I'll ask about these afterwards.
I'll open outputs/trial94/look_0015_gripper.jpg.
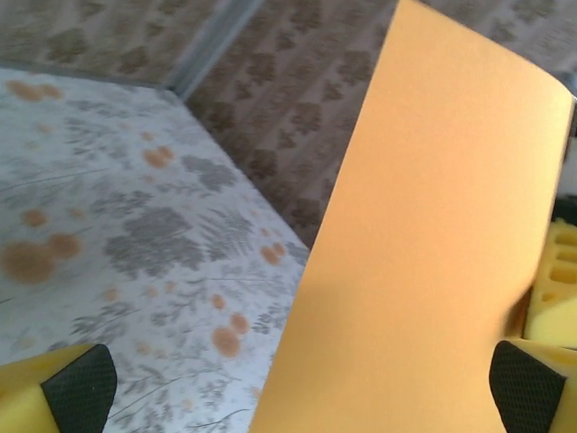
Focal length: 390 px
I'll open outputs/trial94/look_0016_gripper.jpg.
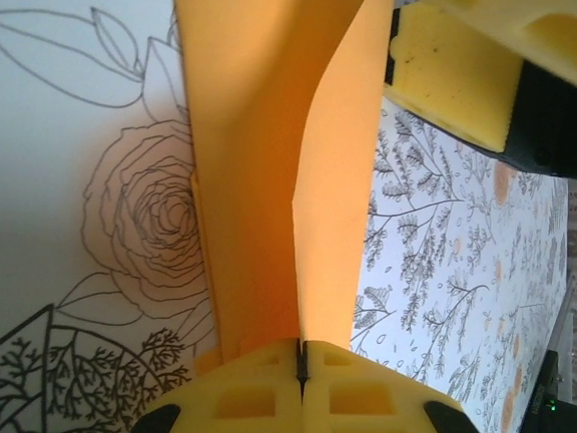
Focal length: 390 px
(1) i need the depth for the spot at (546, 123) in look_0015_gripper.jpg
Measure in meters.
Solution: roughly 0.14m
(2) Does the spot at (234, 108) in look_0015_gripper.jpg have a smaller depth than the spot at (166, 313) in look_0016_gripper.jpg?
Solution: no
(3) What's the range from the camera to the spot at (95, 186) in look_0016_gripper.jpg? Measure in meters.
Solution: roughly 0.07m
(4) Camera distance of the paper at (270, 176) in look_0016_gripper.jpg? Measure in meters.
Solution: roughly 0.09m
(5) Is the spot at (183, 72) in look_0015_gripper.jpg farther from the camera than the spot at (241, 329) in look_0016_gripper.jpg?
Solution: yes
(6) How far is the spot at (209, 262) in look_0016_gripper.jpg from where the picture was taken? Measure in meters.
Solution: roughly 0.09m
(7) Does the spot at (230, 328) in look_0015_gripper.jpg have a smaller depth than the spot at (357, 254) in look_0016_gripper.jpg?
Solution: no
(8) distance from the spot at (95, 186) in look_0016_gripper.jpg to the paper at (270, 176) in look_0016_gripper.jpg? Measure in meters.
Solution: roughly 0.04m
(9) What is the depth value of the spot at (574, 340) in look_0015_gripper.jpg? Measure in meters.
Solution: roughly 0.16m
